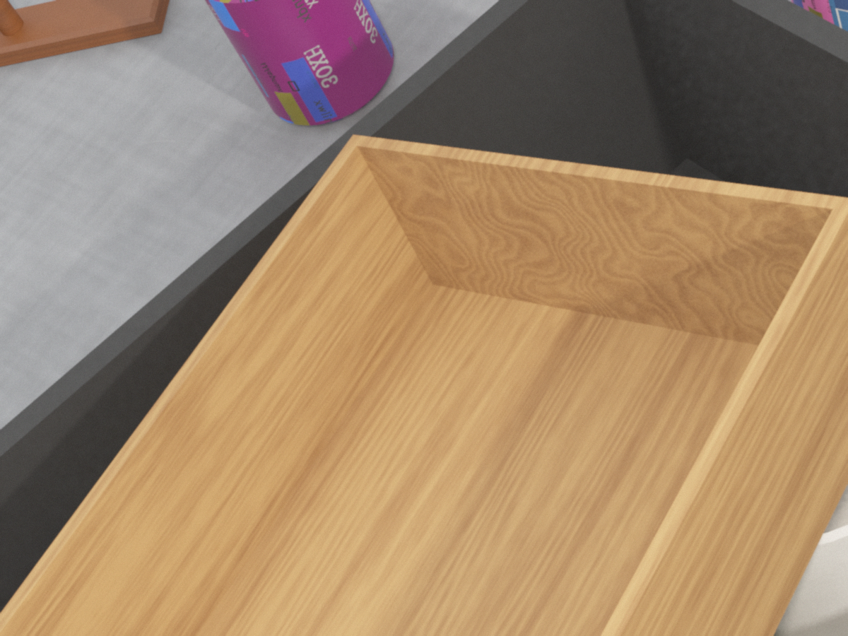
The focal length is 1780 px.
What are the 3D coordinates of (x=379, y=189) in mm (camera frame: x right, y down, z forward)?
(-14, -41, 559)

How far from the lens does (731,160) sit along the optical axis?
2.123ft

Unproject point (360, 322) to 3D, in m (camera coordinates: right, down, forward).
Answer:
(-0.020, 0.001, 0.562)

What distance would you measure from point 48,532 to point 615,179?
0.731 ft

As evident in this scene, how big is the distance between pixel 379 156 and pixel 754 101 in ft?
0.445

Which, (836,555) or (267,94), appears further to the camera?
(267,94)

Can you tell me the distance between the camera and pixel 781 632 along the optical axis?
20.74 inches

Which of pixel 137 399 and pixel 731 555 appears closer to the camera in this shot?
pixel 731 555

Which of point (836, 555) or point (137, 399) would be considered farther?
point (137, 399)

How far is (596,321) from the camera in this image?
1.802ft

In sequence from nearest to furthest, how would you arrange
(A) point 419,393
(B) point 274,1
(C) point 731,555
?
(C) point 731,555
(A) point 419,393
(B) point 274,1

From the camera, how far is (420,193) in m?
0.549

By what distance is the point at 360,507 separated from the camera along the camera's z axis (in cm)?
53.4

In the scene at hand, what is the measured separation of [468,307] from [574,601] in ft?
0.414

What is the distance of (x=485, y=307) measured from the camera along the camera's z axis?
1.878 feet

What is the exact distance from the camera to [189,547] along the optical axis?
0.516m

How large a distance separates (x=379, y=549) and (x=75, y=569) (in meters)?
0.090

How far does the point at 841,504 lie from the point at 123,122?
0.397 metres

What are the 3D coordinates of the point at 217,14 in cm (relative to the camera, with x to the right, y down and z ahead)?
(-8.4, -12.3, 72.3)

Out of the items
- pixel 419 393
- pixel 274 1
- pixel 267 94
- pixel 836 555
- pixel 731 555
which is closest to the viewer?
pixel 731 555

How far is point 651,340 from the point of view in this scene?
53.5 centimetres

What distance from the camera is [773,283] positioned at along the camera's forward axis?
49.1 cm

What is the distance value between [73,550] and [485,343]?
15.1cm
